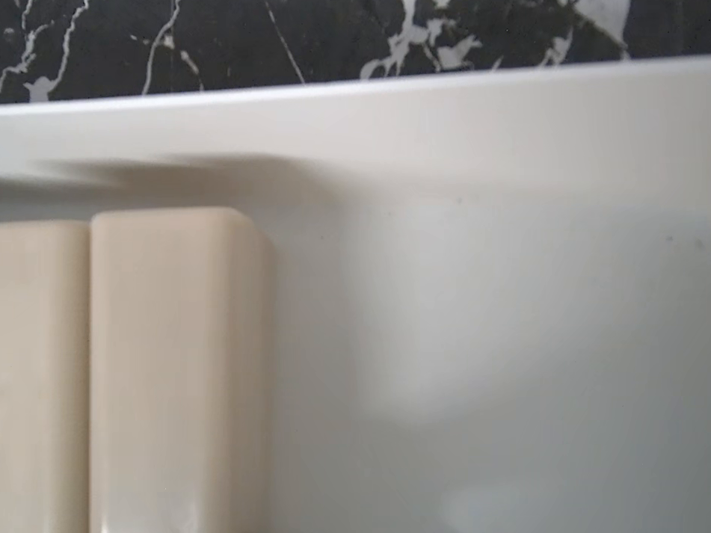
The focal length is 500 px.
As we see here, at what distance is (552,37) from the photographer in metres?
0.112

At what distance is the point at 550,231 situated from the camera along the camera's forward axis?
0.352 ft

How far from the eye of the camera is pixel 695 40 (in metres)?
0.108

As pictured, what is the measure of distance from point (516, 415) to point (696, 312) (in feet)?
0.125

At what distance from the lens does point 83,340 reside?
0.262 feet

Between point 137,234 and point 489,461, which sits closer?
point 137,234

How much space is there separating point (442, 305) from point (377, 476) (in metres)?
0.037

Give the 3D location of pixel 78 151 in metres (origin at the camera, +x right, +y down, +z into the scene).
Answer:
(-0.056, -0.022, 0.097)

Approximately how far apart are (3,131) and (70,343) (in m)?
0.042

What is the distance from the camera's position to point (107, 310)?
3.07 inches

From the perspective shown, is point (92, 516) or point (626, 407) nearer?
point (92, 516)

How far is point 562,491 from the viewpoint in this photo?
4.07 inches

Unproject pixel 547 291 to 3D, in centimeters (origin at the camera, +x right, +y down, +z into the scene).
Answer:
(3.8, 0.5, 10.7)

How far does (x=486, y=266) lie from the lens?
4.28 inches

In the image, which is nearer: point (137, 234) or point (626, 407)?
point (137, 234)

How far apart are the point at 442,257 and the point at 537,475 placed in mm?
45

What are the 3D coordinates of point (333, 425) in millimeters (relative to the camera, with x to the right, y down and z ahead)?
(-5, 33, 111)

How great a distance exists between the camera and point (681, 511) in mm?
100

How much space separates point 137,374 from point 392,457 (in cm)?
5.7

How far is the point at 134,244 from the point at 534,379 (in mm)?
80

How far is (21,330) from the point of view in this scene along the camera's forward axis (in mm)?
79
